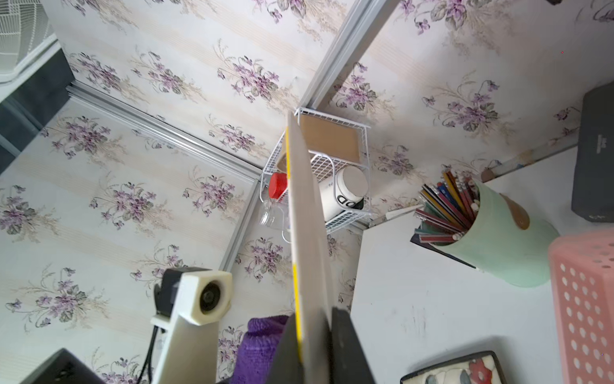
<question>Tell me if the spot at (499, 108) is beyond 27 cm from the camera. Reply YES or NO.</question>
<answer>YES</answer>
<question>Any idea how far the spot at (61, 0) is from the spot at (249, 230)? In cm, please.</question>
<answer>62.4 cm or so.</answer>
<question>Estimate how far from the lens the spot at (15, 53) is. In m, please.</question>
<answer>Depth: 1.617 m.</answer>
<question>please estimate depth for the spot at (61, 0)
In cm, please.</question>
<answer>50.6 cm from the camera.</answer>
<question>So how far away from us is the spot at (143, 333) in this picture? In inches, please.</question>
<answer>The camera is 25.7 in from the spot at (143, 333).</answer>
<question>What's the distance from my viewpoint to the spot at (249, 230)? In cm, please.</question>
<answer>81.1 cm from the camera.</answer>
